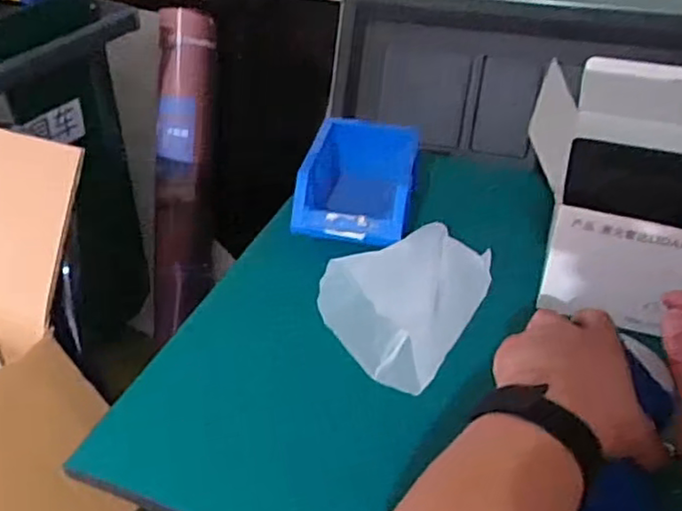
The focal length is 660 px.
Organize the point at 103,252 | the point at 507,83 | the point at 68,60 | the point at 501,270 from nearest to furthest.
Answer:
the point at 501,270, the point at 507,83, the point at 68,60, the point at 103,252

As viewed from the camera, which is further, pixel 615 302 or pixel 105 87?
pixel 105 87

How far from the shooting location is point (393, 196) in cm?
69.7

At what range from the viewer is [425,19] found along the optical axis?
3.548 feet

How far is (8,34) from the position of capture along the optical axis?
3.178ft

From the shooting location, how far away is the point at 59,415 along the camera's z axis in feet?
2.140

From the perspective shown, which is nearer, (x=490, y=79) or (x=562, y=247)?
(x=562, y=247)

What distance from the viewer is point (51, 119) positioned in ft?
3.645

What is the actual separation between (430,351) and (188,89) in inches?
36.54

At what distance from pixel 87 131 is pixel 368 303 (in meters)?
0.812

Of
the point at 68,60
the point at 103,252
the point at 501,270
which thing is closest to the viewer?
the point at 501,270

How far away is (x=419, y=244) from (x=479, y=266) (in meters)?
0.064

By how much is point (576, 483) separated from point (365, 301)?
29.4cm

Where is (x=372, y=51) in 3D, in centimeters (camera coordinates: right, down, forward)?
(5.3, -34.2, 110.1)

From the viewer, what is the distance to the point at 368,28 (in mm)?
1094

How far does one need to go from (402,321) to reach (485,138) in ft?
1.664

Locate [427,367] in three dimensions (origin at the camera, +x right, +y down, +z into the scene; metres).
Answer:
(0.076, 0.099, 0.579)

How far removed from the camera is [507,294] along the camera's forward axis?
0.646 m

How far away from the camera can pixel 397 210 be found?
686 millimetres

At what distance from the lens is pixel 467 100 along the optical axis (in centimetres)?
103.9

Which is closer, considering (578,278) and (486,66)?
(578,278)

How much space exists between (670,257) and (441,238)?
21.6 cm

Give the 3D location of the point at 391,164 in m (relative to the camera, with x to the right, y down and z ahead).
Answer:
(0.055, -0.099, 0.721)
